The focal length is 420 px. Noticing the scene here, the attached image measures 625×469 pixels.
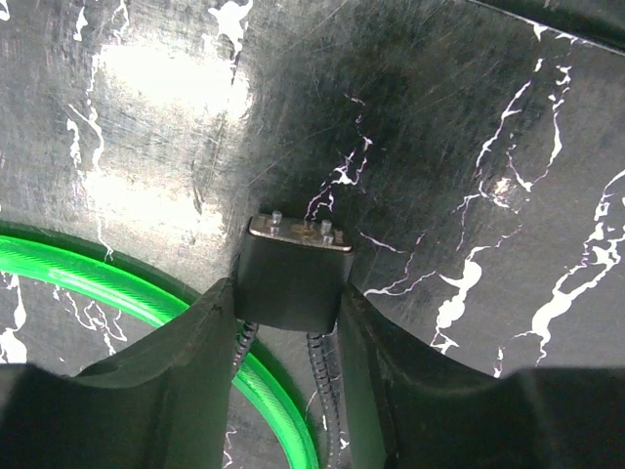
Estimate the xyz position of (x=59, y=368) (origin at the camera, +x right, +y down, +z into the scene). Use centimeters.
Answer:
(-11.1, 5.9, 17.8)

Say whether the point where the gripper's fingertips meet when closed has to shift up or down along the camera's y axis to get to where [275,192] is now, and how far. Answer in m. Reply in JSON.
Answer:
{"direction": "up", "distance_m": 0.032}

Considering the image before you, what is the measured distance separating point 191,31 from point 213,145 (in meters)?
0.03

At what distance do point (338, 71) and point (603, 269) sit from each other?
0.11m

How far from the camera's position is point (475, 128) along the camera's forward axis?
0.407ft

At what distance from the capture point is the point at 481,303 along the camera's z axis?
0.15 m

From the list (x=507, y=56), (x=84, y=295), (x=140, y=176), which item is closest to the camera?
(x=507, y=56)

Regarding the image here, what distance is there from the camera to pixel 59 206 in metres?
0.14

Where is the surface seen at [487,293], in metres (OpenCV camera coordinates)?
(0.061, 0.021, 0.149)

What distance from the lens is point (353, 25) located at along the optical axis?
0.371 ft

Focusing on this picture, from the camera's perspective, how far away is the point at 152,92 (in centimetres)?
12.3

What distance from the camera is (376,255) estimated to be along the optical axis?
145 mm

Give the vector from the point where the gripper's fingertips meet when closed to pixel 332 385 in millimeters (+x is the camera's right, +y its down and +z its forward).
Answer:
(17, 43, 25)

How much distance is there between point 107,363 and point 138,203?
7.7cm

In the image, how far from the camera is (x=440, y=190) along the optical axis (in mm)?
133

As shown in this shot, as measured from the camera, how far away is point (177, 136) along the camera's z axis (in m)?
0.13

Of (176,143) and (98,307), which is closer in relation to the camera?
(176,143)

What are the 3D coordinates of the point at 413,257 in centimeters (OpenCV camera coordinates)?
(3.4, 0.8, 14.4)

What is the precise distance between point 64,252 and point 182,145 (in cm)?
6.3

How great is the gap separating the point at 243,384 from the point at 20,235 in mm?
100

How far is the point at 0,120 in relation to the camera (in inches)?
5.06

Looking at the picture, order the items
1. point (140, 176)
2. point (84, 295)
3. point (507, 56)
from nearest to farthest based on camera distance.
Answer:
1. point (507, 56)
2. point (140, 176)
3. point (84, 295)

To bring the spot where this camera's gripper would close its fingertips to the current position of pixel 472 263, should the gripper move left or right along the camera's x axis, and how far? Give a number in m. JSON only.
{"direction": "right", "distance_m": 0.063}

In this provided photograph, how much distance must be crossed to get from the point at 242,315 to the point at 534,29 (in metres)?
0.11

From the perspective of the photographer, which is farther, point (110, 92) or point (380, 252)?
point (380, 252)

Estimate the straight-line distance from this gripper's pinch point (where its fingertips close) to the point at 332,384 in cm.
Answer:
5.2

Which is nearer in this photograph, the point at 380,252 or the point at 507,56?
the point at 507,56
